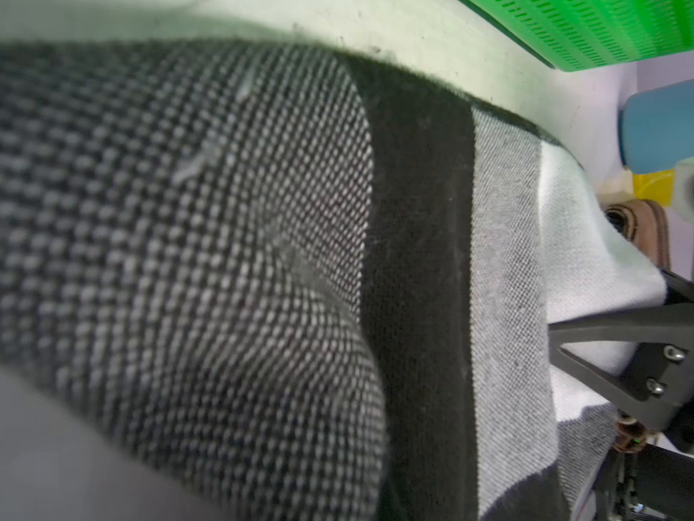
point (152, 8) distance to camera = 7.2 centimeters.
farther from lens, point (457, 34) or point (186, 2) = Point (457, 34).
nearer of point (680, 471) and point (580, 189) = Point (580, 189).
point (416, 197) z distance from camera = 9.8 centimeters.
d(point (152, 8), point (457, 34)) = 14.5 centimeters.
